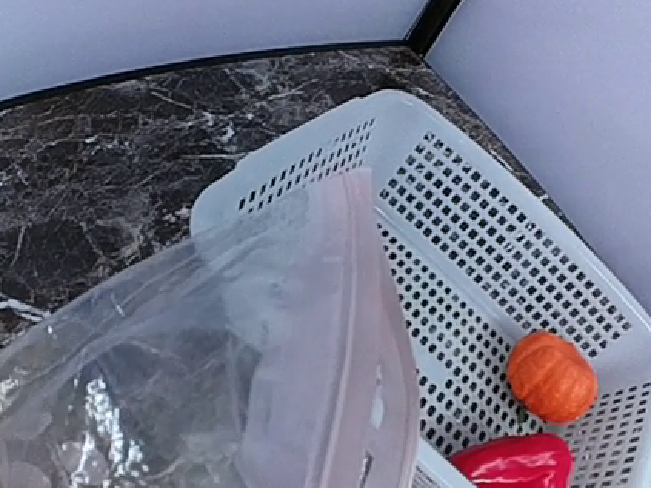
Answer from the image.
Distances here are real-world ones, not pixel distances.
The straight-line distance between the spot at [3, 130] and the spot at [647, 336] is 22.8 in.
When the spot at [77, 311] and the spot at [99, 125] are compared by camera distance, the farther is the spot at [99, 125].
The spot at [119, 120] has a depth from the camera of 17.4 in.
